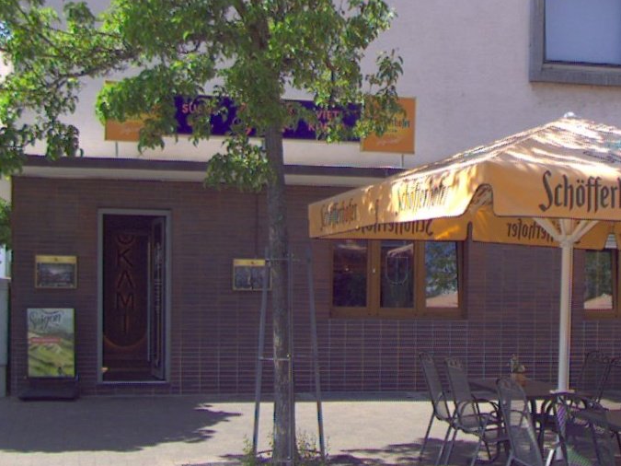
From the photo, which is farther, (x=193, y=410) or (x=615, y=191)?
(x=193, y=410)

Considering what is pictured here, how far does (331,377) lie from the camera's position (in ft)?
40.0

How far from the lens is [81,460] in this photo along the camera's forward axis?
7.51 meters

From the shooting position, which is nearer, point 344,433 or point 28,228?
point 344,433

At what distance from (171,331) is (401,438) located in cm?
438

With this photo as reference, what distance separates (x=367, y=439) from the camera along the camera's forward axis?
8420 millimetres

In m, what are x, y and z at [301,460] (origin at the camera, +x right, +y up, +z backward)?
(-0.08, -1.77, -7.25)

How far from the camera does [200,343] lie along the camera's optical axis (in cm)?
1197

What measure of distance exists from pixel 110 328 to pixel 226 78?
10142 mm

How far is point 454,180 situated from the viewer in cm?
489

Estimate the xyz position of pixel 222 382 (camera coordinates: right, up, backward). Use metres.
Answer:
(-1.17, -1.91, -11.97)

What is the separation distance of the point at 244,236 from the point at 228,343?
1393 millimetres

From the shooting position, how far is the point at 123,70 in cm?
643

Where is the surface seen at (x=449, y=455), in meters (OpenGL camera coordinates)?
(1.22, -1.88, -7.79)

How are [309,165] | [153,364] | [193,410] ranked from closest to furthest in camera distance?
[193,410] < [309,165] < [153,364]

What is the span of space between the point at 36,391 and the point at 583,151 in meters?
8.02

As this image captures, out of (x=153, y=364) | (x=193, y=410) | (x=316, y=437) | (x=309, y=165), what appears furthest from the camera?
(x=153, y=364)

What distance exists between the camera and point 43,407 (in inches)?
398

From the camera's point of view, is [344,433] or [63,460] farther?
[344,433]

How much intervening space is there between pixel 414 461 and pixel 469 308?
5.28 metres

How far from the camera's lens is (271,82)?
6.63 m

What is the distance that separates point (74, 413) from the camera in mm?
9750

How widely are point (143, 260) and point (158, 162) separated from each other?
1985 mm
